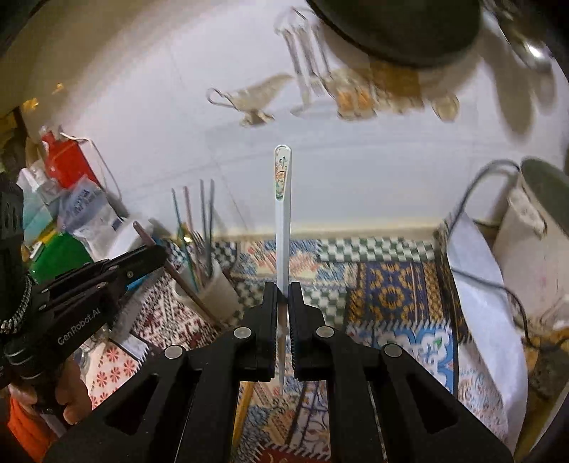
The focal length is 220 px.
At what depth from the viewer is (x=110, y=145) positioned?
37.1cm

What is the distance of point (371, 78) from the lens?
213 millimetres

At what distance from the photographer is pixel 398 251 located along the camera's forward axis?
14.23 inches

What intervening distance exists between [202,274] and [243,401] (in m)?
0.217

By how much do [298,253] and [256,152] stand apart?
0.202m

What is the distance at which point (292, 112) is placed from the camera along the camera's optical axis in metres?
0.275

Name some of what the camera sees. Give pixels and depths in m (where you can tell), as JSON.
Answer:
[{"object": "white cup", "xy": [217, 289], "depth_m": 0.321}, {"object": "white pot", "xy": [533, 235]}, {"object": "long white utensil handle", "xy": [283, 214], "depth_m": 0.099}, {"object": "patterned cloth", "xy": [391, 292], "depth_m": 0.315}]

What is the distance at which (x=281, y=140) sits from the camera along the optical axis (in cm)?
31.1

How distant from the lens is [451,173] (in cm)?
26.4

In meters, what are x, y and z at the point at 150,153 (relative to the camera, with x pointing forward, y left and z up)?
(0.373, 0.262, 0.167)

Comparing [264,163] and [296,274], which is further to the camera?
[296,274]

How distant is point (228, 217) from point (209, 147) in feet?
0.517

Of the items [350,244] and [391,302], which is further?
[350,244]

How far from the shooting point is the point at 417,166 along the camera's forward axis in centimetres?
28.0

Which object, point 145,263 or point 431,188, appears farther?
point 431,188

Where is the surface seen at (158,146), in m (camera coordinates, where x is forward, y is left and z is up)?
(0.357, 0.234, 0.174)

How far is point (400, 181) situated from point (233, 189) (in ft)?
0.970

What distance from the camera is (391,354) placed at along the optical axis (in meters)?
0.061
